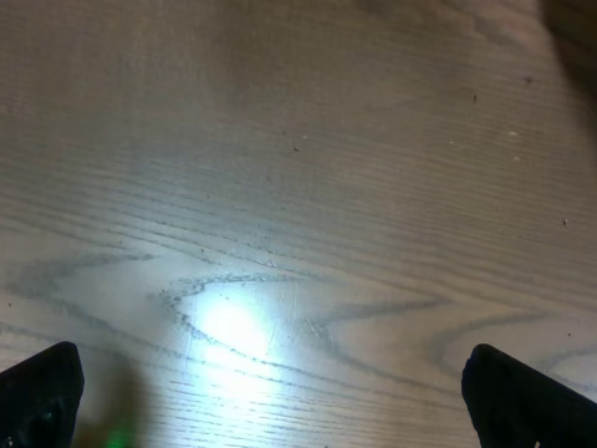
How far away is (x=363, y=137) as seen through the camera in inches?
10.75

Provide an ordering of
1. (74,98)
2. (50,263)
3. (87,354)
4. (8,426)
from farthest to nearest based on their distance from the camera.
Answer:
(87,354) → (50,263) → (74,98) → (8,426)

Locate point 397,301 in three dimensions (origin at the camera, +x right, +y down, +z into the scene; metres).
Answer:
(0.073, 0.058, 0.308)

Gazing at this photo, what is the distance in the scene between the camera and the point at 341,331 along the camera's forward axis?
1.011ft

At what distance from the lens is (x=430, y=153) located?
282 millimetres

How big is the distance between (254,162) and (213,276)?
0.086 m

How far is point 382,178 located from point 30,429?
0.244 metres

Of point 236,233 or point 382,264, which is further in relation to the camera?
point 382,264

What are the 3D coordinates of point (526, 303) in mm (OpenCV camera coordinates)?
(176, 61, 322)

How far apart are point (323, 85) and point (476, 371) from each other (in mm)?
209

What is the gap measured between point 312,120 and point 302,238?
0.265 ft

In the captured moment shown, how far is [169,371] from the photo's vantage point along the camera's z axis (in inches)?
11.78

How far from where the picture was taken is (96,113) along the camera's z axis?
0.246 m

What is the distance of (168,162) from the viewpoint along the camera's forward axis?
0.260 m

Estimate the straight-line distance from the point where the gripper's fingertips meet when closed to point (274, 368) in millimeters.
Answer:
229

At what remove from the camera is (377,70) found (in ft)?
0.864

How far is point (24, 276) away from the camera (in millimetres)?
267

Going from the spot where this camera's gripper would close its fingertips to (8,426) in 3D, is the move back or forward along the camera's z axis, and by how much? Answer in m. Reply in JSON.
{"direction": "back", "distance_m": 0.025}

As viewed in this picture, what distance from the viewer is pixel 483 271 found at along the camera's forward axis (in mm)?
310

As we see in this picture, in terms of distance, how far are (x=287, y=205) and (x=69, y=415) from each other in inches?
7.85

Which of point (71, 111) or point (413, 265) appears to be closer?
point (71, 111)

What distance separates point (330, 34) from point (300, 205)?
0.364 ft

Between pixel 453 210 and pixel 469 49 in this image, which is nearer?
pixel 469 49

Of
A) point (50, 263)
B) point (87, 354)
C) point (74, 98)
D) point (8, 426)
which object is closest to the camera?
point (8, 426)

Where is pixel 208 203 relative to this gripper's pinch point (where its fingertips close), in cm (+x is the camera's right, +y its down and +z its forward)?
(-5.4, -4.8, 17.6)

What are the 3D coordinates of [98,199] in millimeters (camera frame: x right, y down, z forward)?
(-133, -16, 260)

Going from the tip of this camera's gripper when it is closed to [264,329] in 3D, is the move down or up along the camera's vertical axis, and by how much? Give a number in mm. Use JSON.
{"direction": "down", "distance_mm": 44}
